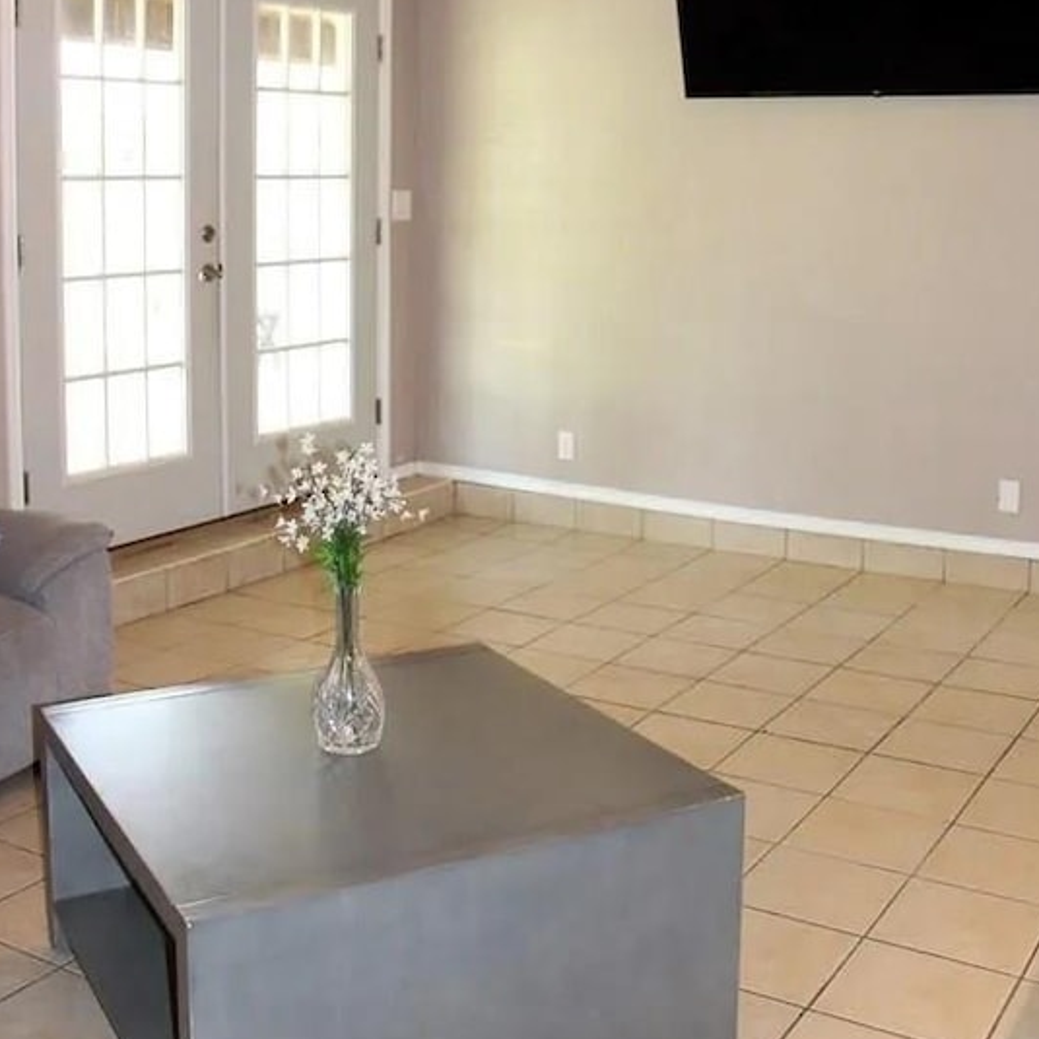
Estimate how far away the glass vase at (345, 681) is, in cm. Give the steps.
Endpoints: (349, 584), (349, 757)
Actual size ≈ 28.7 cm
Size in the image = 757 − 584 = 173 px
Focal length ≈ 1510 px
Depth = focal length × actual size ÷ size in the image = 1510 × 28.7 ÷ 173 = 250.5 cm
